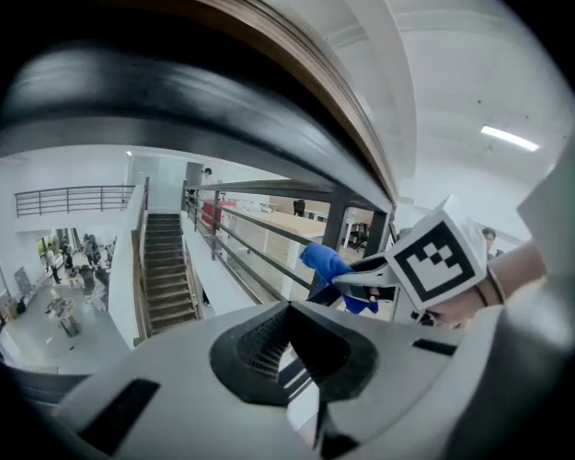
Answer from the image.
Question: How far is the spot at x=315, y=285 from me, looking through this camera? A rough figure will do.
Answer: 0.5 m

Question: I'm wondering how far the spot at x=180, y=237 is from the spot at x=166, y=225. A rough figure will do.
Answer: 0.7 m

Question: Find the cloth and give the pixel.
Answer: x=324, y=262

